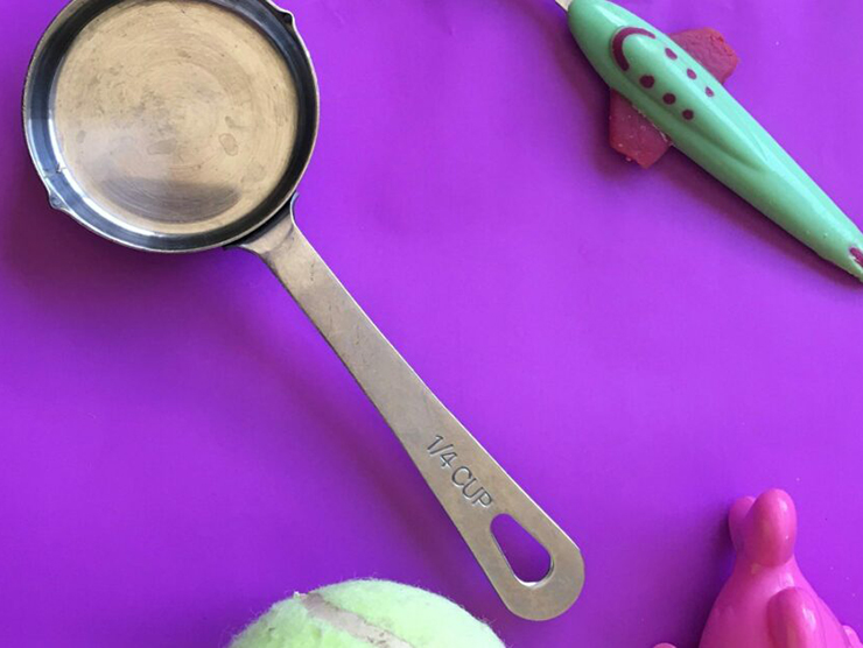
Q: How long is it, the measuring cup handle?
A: 9.7 centimetres
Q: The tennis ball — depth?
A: 25.1 centimetres
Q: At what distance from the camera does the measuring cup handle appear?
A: 27.3 centimetres
